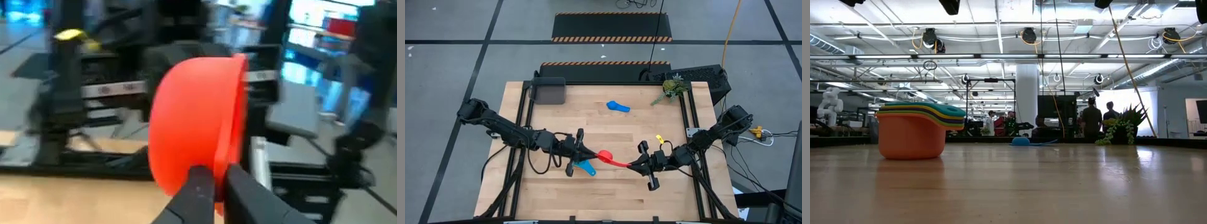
Prompt: How far does the spot at pixel column 77, row 151 lie from the point of view of this shot, in inches? Number only.
Response: 24.3

Prompt: How far does the spot at pixel column 15, row 4 lie from the point of view of this shot, in inches? Number only.
Response: 197.9

Prompt: How far does the bowl at column 197, row 130 lie from the point of view of this shot, in inches? Number only.
Response: 4.5

Prompt: How far does the spot at pixel column 191, row 28 lie from the point of view of this shot, in inches? Number only.
Response: 12.3

Prompt: How far does the spot at pixel column 381, row 148 lie from the point of view of this shot, in inches? Number only.
Response: 139.3

Prompt: How far does the spot at pixel column 330, row 127 lie from the point of view of this shot, in inches? Number only.
Response: 149.8

Prompt: Can you tell how far the spot at pixel column 27, row 166 is from the camera, in inches? Number only.
Response: 21.9

